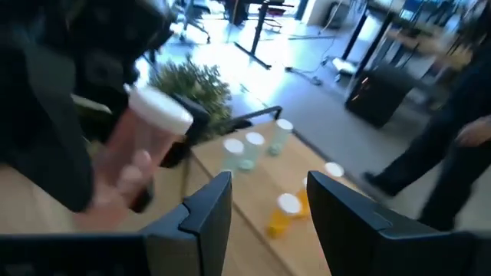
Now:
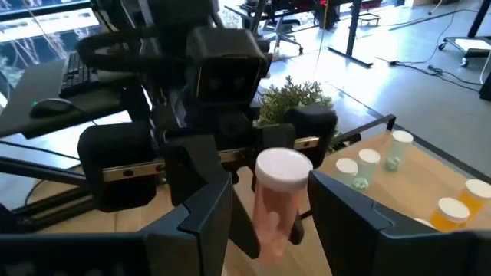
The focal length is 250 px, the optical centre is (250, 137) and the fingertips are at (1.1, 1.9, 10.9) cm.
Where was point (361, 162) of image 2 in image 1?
[247, 144]
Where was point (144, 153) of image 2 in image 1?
out of view
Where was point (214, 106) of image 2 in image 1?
[84, 40]
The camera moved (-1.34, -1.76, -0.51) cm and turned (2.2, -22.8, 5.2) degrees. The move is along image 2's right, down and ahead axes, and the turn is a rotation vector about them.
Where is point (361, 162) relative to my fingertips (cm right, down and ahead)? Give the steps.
Same point in image 1: (247, 144)
Lens distortion: small, but there's too little parallax to triangulate reliably
Estimated depth ~ 33.3 cm
Right of the camera = (x - centre x) * depth / focal length = (361 - 250) * 33.3 / 250 = 14.8 cm
Down from the camera = (y - centre y) * depth / focal length = (162 - 137) * 33.3 / 250 = 3.3 cm
From the fingertips = (right, down, depth) - fingertips = (14.8, 3.3, 33.3) - (1.1, 1.9, 10.9) = (13.7, 1.4, 22.4) cm
Would the fingertips close on that exact spot? no
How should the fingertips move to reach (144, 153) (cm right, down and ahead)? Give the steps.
Same point in image 1: out of view, so can't triangulate
Estimated depth ~ 16.1 cm
Right of the camera = (x - centre x) * depth / focal length = (144 - 250) * 16.1 / 250 = -6.8 cm
Down from the camera = (y - centre y) * depth / focal length = (153 - 137) * 16.1 / 250 = 1.0 cm
From the fingertips = (right, down, depth) - fingertips = (-6.8, 1.0, 16.1) - (1.1, 1.9, 10.9) = (-7.9, -0.9, 5.2) cm
Would the fingertips close on that exact spot? no
